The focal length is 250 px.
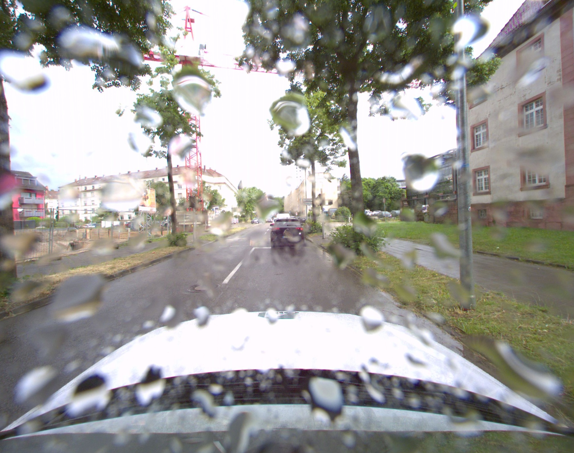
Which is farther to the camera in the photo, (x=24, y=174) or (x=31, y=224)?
(x=24, y=174)

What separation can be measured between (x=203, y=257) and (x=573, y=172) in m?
18.8

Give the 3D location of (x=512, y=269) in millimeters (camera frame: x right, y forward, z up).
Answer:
(5174, 6110, -955)

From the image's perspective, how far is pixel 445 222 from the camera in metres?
23.0

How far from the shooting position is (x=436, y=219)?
24551 mm

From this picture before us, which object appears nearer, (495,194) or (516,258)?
(516,258)

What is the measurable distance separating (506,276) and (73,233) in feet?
224

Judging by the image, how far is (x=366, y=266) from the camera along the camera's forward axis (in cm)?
706

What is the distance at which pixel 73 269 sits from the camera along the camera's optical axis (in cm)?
729

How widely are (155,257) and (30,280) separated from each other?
183 inches

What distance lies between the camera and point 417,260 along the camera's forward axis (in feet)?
24.2

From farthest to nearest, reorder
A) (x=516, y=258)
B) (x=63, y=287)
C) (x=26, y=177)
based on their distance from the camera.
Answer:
(x=26, y=177) > (x=516, y=258) > (x=63, y=287)

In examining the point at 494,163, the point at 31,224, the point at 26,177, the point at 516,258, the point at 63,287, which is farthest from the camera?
the point at 26,177

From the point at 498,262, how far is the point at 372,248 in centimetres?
327

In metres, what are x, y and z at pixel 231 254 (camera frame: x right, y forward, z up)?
(-2.49, 11.06, -1.20)

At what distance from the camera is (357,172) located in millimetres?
9358

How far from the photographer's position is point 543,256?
6.62 meters

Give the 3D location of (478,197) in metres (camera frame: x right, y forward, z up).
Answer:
(14.35, 19.59, 2.17)

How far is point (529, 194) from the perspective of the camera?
51.8ft

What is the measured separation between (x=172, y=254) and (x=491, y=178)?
21.3m

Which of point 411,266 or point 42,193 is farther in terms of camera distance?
point 42,193

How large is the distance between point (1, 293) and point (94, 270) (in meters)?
2.67

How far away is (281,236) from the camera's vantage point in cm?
1215
